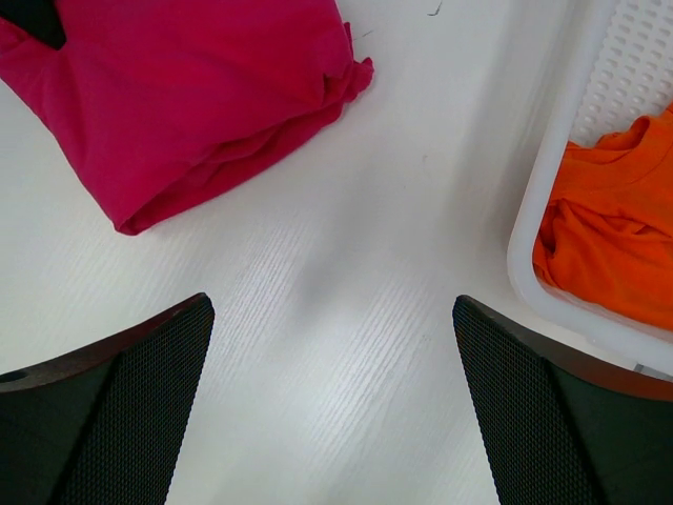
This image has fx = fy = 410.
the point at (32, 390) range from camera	6.4 cm
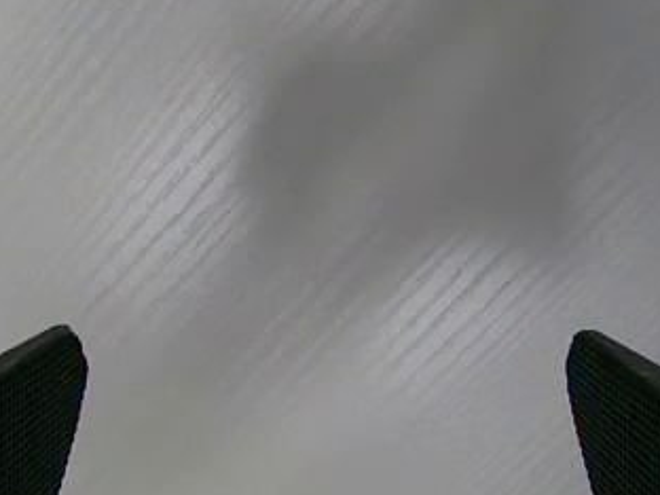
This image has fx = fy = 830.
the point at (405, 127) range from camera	20.0 cm
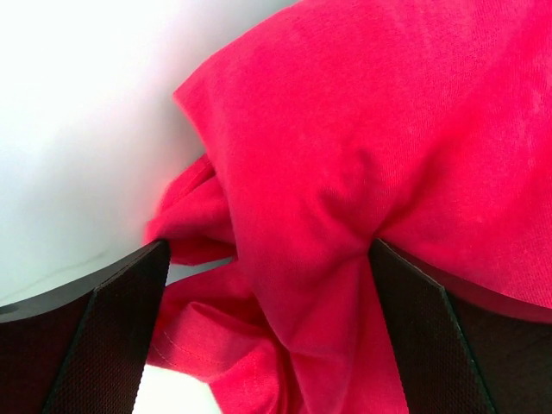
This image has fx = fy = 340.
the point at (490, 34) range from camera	10.9 cm
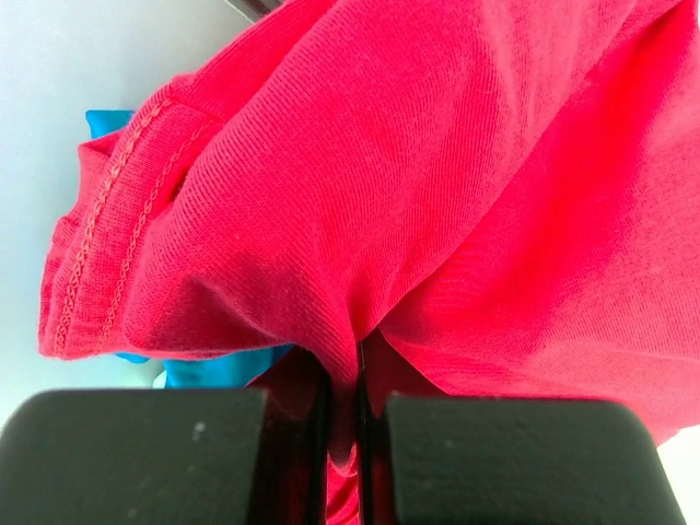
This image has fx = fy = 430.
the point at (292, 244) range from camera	8.9 cm
